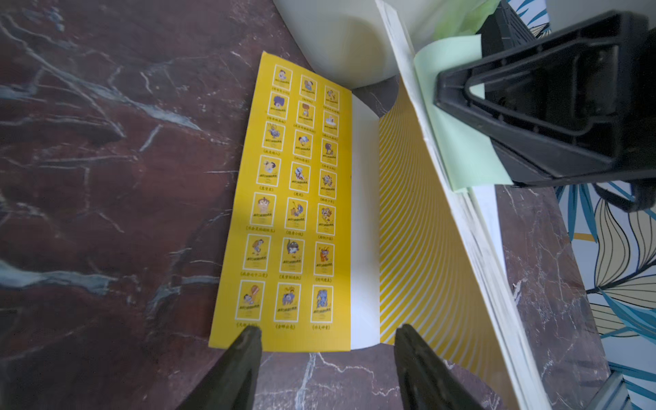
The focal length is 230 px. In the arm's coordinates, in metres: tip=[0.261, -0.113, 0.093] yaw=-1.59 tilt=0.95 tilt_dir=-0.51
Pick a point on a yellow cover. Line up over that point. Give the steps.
Yellow cover: at (285, 274)
Where the gripper would land: (270, 317)
Error right in the image ≈ 0.008 m
Error up in the image ≈ 0.025 m
Image right, in the arm's axes = (cos(yaw), sin(yaw)) = (cos(-1.59), sin(-1.59)) = (-0.019, -1.000)
Image up, in the arm's axes = (-sin(yaw), cos(yaw)) = (1.000, -0.019)
Move = error right · image right + error up · image up = 0.008 · (-0.019, -1.000) + 0.025 · (1.000, -0.019) = (0.025, -0.008) m
Goal = tip + move = (0.261, -0.113) + (0.025, -0.008) = (0.286, -0.121) m
Length of the move = √(0.025² + (-0.008)²) = 0.026 m
Lined up before moving (within 0.02 m)? 0.026 ≥ 0.02, so no
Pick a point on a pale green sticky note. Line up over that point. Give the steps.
Pale green sticky note: at (472, 164)
Where the gripper would land: (270, 317)
Error right in the image ≈ 0.050 m
Error up in the image ≈ 0.067 m
Image right, in the arm's axes = (cos(yaw), sin(yaw)) = (cos(-1.59), sin(-1.59)) = (-0.019, -1.000)
Image up, in the arm's axes = (-sin(yaw), cos(yaw)) = (1.000, -0.019)
Move = error right · image right + error up · image up = 0.050 · (-0.019, -1.000) + 0.067 · (1.000, -0.019) = (0.066, -0.051) m
Goal = tip + move = (0.261, -0.113) + (0.066, -0.051) = (0.327, -0.164) m
Length of the move = √(0.066² + (-0.051)²) = 0.083 m
Lined up before moving (within 0.02 m)? 0.083 ≥ 0.02, so no
